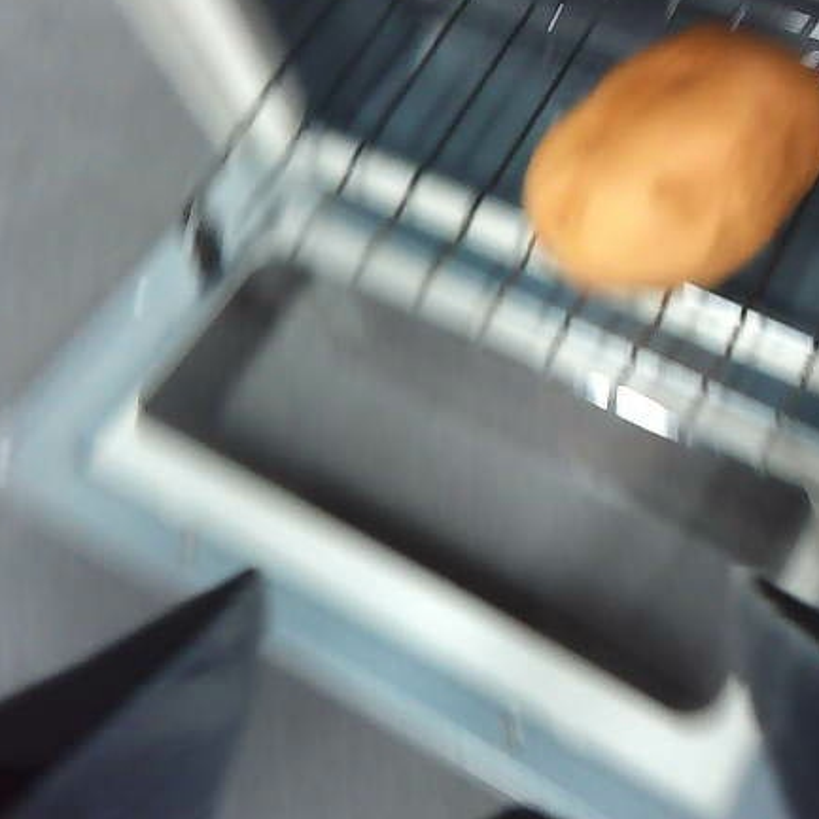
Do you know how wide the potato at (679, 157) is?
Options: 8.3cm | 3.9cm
8.3cm
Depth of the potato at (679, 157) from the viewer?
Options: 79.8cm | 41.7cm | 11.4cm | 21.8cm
21.8cm
